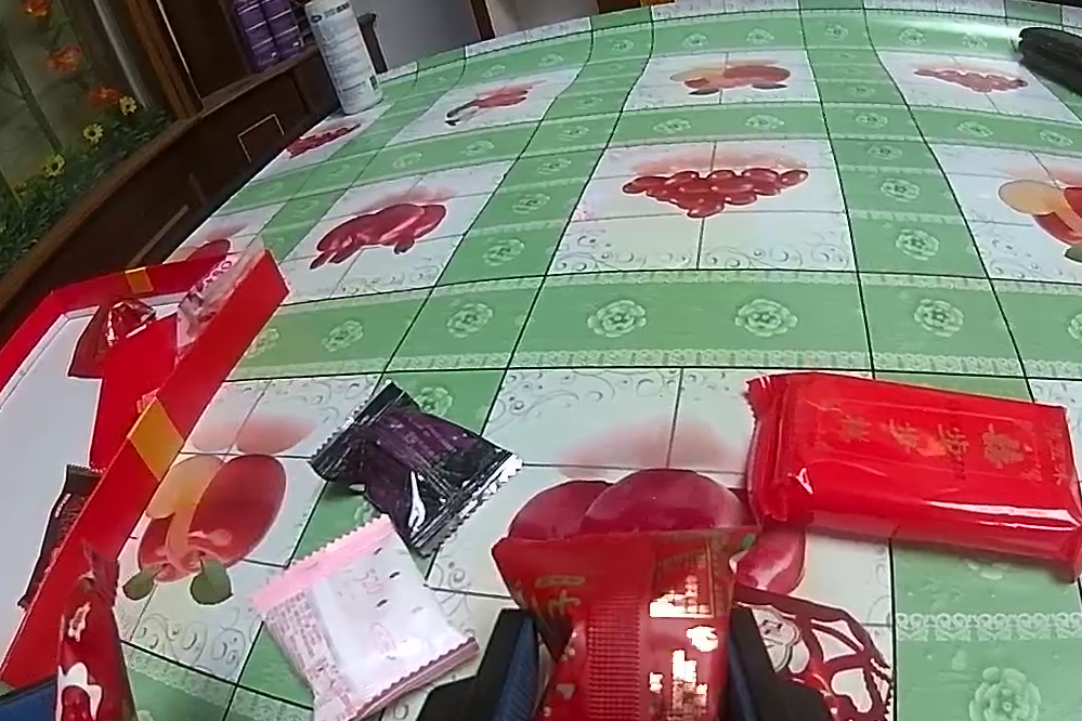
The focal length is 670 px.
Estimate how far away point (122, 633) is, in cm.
20.4
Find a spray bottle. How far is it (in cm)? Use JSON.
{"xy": [341, 36], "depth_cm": 51.5}
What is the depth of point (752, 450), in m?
0.204
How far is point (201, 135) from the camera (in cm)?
109.3
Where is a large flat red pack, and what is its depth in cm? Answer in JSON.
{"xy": [911, 460], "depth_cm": 17.5}
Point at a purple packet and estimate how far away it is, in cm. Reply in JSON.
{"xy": [414, 464], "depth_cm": 21.1}
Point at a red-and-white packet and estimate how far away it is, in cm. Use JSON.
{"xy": [834, 663], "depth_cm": 13.5}
